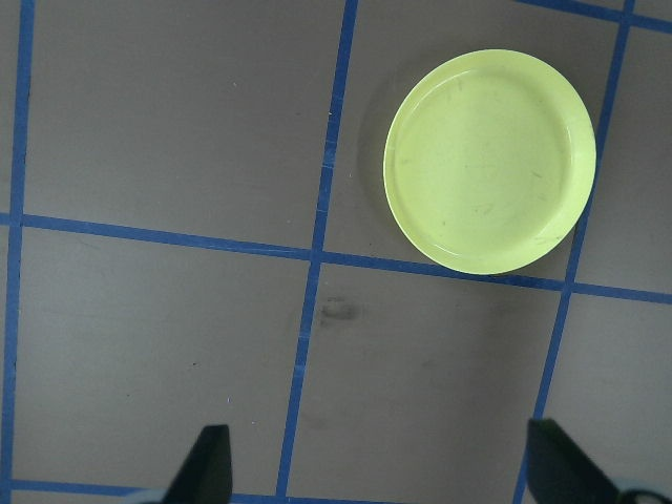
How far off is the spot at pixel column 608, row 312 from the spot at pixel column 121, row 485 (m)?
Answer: ~0.480 metres
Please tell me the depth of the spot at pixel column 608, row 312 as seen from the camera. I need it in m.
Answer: ~0.461 metres
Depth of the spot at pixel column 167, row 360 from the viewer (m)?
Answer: ~0.423 metres
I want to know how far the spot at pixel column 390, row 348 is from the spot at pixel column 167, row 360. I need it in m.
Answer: ~0.197 metres
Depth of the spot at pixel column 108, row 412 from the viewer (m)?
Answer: ~0.426 metres
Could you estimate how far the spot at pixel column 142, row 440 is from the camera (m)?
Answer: ~0.434 metres
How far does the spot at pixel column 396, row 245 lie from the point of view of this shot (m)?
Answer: ~0.427 metres
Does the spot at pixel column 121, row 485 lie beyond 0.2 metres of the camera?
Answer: yes
